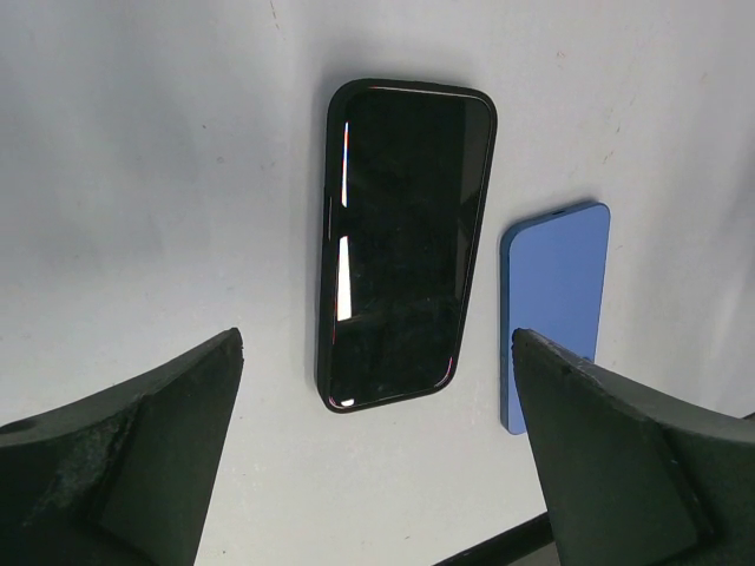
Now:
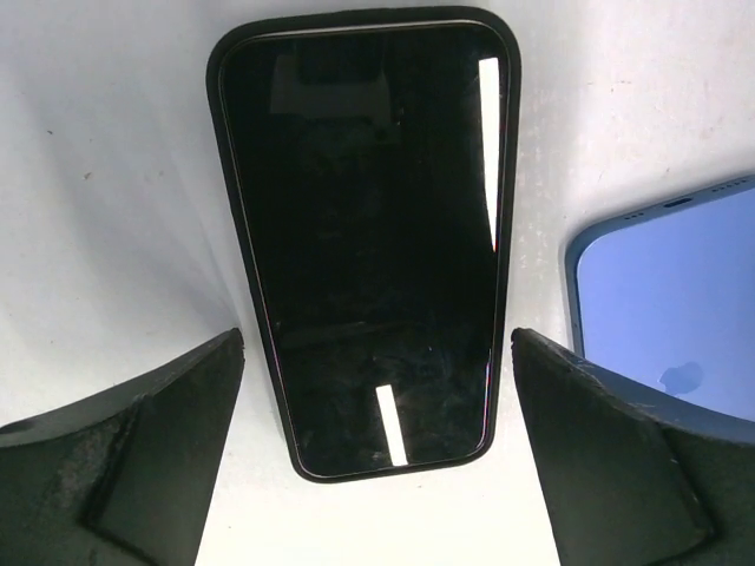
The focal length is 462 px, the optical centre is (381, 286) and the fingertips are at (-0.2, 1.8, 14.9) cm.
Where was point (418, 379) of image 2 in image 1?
[417, 322]
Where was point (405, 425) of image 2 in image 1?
[403, 361]
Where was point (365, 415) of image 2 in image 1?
[380, 352]
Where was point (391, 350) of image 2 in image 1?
[404, 300]
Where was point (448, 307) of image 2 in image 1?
[442, 270]
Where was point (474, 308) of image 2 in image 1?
[456, 272]
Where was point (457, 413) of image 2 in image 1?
[436, 349]
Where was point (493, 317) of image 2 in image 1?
[465, 282]
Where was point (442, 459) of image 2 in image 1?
[421, 389]
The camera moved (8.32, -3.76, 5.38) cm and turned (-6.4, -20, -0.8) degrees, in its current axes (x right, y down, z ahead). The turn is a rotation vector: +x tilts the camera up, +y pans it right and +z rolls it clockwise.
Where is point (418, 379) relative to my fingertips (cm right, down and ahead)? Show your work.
In image 1: (417, 322)
Lens distortion: small
With the camera's turn undone = (417, 322) rotated by (6.4, 20, 0.8) degrees = (591, 272)
Shift in x = 591 - 418 = 173 px
Pixels from centre = 591 - 381 = 210 px
Depth = (focal length * move right - pixels from centre * move ahead) / shift = (462 * 8.32 - 210 * 5.38) / 173 = (3843.84 - 1129.8) / 173 = 2714.04 / 173 = 15.7 cm
Right of the camera = (x - centre x) * depth / focal length = (418 - 381) * 15.7 / 462 = 1.3 cm
Down from the camera = (y - centre y) * depth / focal length = (379 - 286) * 15.7 / 462 = 3.2 cm
From the fingertips = (right, down, depth) - fingertips = (1.3, 3.2, 15.7) - (-0.2, 1.8, 14.9) = (1.5, 1.4, 0.8) cm
If I closed now, would that point be between the fingertips? maybe
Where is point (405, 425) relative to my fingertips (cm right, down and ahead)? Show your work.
In image 1: (403, 361)
Lens distortion: small
With the camera's turn undone = (403, 361) rotated by (6.4, 20, 0.8) degrees = (572, 314)
Shift in x = 572 - 405 = 167 px
Pixels from centre = 572 - 381 = 191 px
Depth = (focal length * move right - pixels from centre * move ahead) / shift = (462 * 8.32 - 191 * 5.38) / 167 = (3843.84 - 1027.58) / 167 = 2816.26 / 167 = 16.9 cm
Right of the camera = (x - centre x) * depth / focal length = (405 - 381) * 16.9 / 462 = 0.9 cm
Down from the camera = (y - centre y) * depth / focal length = (425 - 286) * 16.9 / 462 = 5.1 cm
From the fingertips = (right, down, depth) - fingertips = (0.9, 5.1, 16.9) - (-0.2, 1.8, 14.9) = (1.1, 3.3, 2.0) cm
If I closed now, would that point be between the fingertips? no
